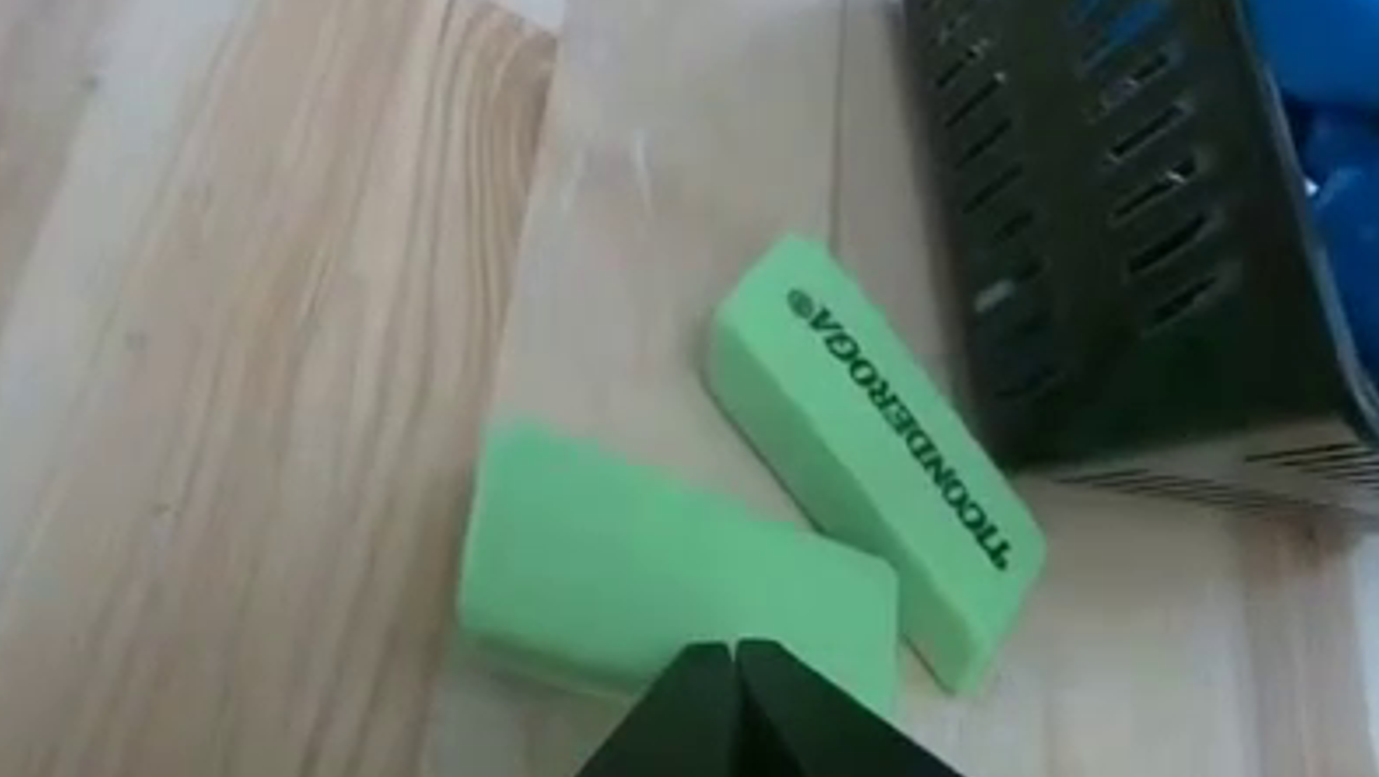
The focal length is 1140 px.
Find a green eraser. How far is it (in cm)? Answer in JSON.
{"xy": [824, 390], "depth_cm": 12.1}
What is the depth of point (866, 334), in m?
0.13
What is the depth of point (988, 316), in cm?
15.1
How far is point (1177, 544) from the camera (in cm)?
17.4
